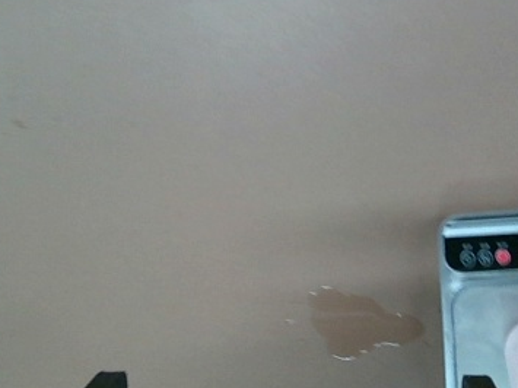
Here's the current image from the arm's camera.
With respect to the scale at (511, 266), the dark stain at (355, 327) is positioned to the left in the frame.
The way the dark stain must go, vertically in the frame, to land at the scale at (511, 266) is up.
